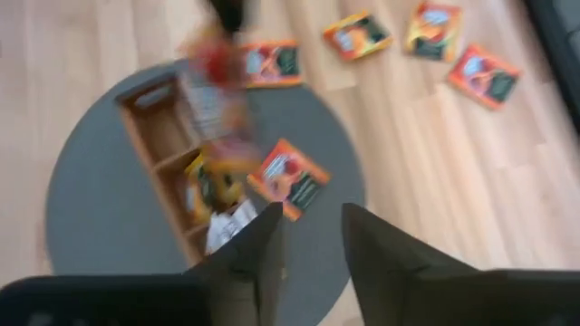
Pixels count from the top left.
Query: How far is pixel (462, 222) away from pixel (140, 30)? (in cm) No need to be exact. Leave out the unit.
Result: 47
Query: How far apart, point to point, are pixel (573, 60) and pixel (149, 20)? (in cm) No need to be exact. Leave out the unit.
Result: 55
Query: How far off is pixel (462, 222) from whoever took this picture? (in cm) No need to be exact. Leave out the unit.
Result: 34
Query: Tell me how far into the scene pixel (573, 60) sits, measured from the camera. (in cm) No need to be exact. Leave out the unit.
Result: 37
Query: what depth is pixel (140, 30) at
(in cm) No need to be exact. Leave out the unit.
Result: 39
